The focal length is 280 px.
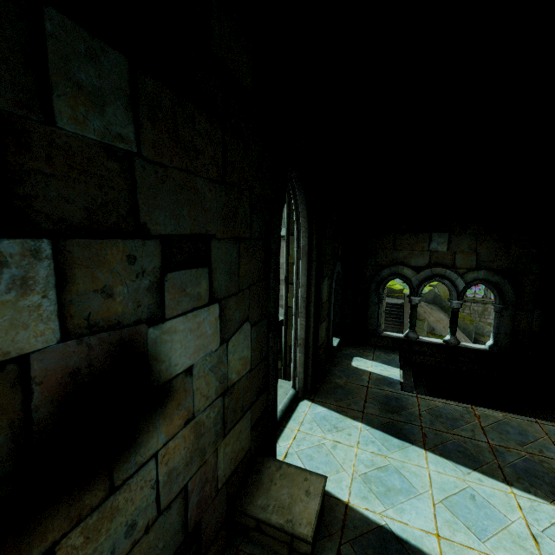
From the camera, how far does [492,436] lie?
4465 millimetres

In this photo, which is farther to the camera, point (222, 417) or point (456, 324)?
point (456, 324)

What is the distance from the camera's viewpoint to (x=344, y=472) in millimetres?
3740

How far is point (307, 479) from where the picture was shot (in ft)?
10.1

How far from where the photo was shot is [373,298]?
794 centimetres

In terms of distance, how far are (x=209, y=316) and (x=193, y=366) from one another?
39 cm

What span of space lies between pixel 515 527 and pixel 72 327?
4.72 metres

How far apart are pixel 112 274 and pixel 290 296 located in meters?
4.54

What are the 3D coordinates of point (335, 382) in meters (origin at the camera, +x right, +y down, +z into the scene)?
(1.25, 2.29, 6.03)

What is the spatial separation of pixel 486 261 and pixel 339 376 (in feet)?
15.1

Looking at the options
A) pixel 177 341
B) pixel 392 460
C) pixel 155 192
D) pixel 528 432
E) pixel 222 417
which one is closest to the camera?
pixel 155 192

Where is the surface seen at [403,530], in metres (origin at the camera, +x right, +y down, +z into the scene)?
(1.37, 2.74, 3.01)

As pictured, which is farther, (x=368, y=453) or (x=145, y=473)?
(x=368, y=453)

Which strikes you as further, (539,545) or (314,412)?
(314,412)

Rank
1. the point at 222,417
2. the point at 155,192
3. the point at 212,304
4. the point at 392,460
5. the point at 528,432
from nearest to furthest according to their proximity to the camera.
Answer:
the point at 155,192 < the point at 212,304 < the point at 222,417 < the point at 392,460 < the point at 528,432

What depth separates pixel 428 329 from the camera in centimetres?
2531

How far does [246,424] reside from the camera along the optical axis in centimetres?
299

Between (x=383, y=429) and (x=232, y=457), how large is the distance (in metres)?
2.95

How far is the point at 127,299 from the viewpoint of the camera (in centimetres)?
152

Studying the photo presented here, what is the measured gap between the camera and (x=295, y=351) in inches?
216

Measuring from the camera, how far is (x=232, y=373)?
264 cm

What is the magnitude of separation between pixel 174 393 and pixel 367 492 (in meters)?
3.03

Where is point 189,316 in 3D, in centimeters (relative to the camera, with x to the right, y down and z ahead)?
(-64, 28, 200)
